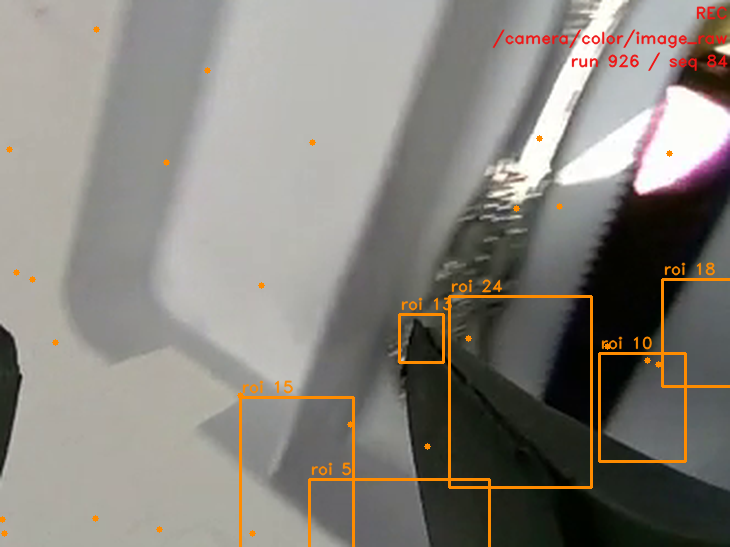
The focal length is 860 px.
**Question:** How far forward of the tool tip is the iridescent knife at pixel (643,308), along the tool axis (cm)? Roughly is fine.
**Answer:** 2 cm

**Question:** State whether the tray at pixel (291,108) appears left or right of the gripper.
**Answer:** right

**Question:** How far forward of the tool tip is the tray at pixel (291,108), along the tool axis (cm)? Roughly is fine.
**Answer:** 9 cm

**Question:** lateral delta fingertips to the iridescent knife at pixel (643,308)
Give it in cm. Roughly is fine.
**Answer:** right: 9 cm

